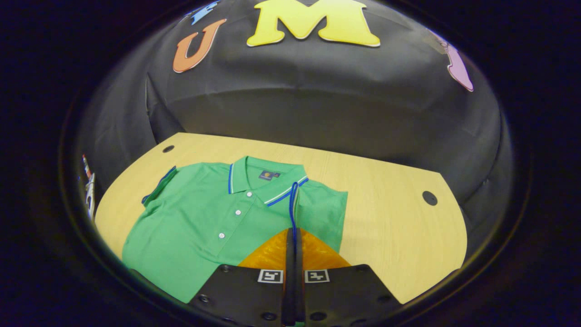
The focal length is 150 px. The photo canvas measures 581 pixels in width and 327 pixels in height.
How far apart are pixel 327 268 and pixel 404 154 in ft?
1.43

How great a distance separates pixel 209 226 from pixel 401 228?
1.092 feet

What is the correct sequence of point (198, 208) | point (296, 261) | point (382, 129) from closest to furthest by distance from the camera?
1. point (296, 261)
2. point (198, 208)
3. point (382, 129)

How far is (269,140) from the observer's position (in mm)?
457

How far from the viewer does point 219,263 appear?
5.49 inches

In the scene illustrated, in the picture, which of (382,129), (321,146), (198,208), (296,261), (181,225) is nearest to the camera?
(296,261)

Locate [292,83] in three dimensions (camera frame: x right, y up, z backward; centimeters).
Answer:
(0.2, 24.5, -31.3)

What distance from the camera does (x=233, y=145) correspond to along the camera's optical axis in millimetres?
438

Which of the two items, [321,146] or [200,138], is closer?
[321,146]

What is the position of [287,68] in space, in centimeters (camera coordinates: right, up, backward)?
(-1.3, 28.9, -28.9)

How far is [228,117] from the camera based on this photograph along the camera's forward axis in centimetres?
43.2

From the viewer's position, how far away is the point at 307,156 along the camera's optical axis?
39.5cm

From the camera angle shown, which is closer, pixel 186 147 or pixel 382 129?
pixel 382 129

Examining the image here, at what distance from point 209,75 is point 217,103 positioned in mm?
131

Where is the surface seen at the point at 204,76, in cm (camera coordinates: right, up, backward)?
(-31.3, 37.1, -34.0)

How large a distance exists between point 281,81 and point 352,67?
7.37 inches

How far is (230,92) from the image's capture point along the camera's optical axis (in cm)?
36.7

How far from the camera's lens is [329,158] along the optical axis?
0.39 m

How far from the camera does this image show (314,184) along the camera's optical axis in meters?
0.30

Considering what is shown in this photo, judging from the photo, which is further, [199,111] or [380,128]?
[199,111]

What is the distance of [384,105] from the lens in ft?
0.91

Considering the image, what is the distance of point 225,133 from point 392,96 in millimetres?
550

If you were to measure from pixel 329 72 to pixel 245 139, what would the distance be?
0.36 meters
